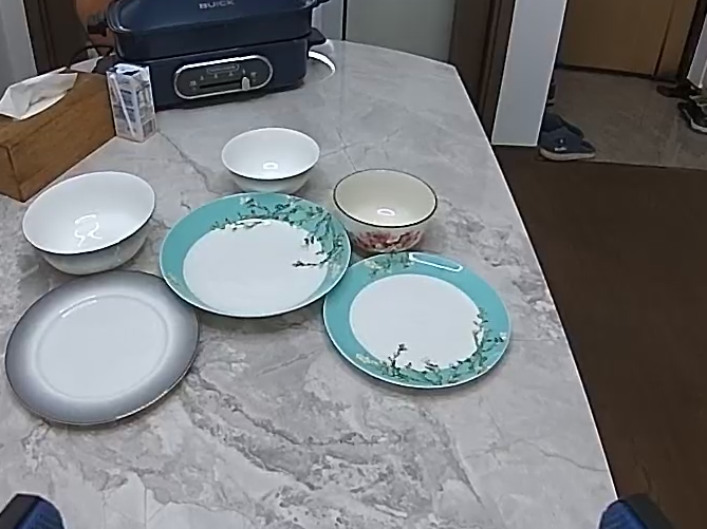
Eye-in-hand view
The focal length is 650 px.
Quick one: is the smaller bowl located at (388, 209) under 7 centimetres wide?

No.

What depth would a depth sensor at the camera report for the large white bowl located at (89, 224)? (in cm) Number only.

78.1

Depth reading at the smaller bowl located at (388, 209)? (in cm) Number only.

75.9

